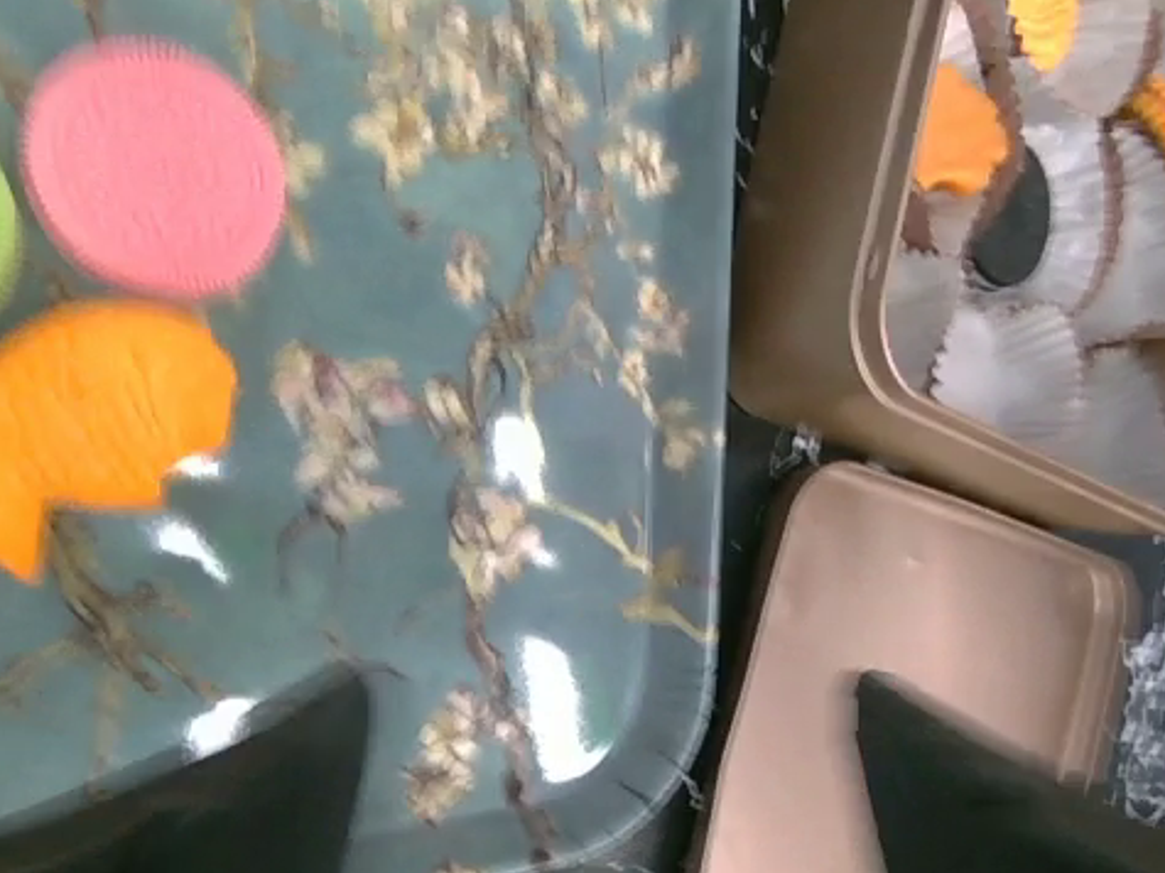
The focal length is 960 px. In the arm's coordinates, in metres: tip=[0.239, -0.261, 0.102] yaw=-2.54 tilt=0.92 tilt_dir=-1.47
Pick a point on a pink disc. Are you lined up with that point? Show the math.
Pink disc: at (150, 160)
Going straight down, the gripper lands at: (420, 626)
Gap right in the image ≈ -0.055 m
Gap up in the image ≈ 0.091 m
Image right, in the arm's axes = (cos(yaw), sin(yaw)) = (cos(-2.54), sin(-2.54)) = (-0.824, -0.566)
Image up, in the arm's axes = (-sin(yaw), cos(yaw)) = (0.566, -0.824)
Move = gap right × image right + gap up × image up = -0.055 × (-0.824, -0.566) + 0.091 × (0.566, -0.824) = (0.097, -0.044) m
Goal = tip + move = (0.239, -0.261) + (0.097, -0.044) = (0.336, -0.305) m
Distance to move = √(0.097² + (-0.044)²) = 0.107 m
Lined up (within 0.02 m)? 0.107 ≥ 0.02, so no
